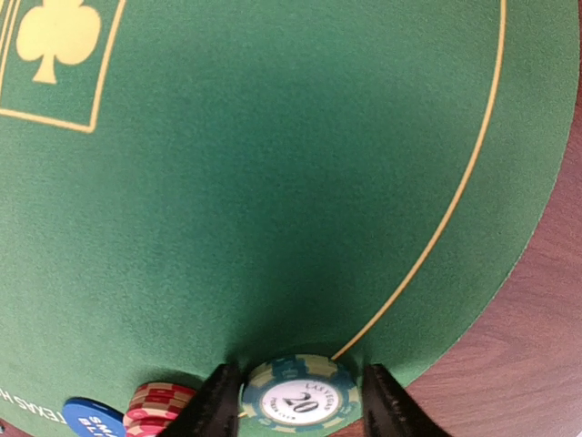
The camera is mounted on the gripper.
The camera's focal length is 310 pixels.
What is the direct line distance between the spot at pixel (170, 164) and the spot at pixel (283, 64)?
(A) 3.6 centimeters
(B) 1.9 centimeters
A
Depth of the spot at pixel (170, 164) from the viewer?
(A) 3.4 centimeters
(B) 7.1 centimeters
B
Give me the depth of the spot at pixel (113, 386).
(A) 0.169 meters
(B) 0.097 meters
B
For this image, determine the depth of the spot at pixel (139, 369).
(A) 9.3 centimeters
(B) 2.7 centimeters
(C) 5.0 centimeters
A
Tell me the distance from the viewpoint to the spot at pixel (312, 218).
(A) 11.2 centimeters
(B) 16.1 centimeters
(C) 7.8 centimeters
C
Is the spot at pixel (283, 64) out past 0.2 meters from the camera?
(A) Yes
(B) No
B
